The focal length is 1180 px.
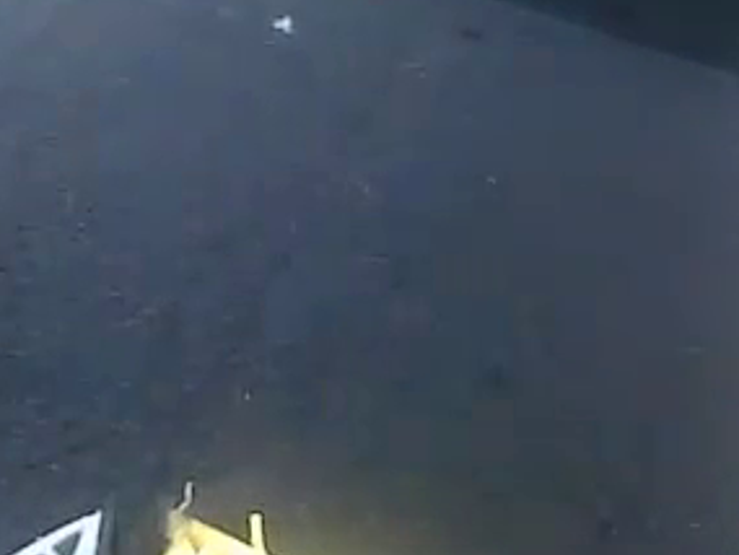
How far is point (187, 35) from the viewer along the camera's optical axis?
0.386 m

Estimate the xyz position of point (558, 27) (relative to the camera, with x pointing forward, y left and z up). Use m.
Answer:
(0.435, -0.067, 0.089)

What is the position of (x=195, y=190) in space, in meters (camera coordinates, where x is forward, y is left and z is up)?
(0.330, 0.049, 0.025)

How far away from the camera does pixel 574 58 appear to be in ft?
1.379

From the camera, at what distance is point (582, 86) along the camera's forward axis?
40.8 centimetres

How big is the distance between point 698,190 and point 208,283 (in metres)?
0.161

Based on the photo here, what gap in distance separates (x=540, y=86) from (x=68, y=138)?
160mm

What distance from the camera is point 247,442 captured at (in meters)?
0.268

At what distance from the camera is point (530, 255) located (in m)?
0.338

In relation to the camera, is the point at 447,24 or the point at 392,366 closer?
the point at 392,366

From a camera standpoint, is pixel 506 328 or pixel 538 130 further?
pixel 538 130

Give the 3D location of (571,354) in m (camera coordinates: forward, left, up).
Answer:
(0.312, -0.052, -0.020)

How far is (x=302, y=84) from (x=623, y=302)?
123mm

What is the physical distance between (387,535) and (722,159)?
0.195 metres

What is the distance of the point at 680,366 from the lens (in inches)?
12.47

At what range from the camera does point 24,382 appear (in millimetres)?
267

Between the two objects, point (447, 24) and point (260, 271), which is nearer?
point (260, 271)

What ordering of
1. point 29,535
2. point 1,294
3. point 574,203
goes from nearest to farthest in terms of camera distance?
point 29,535
point 1,294
point 574,203

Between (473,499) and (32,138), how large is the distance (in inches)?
6.42

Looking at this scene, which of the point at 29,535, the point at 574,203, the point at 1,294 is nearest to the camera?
the point at 29,535

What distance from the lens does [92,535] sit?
12.3cm

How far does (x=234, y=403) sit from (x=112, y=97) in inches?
4.90

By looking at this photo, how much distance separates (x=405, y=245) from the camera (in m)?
0.330
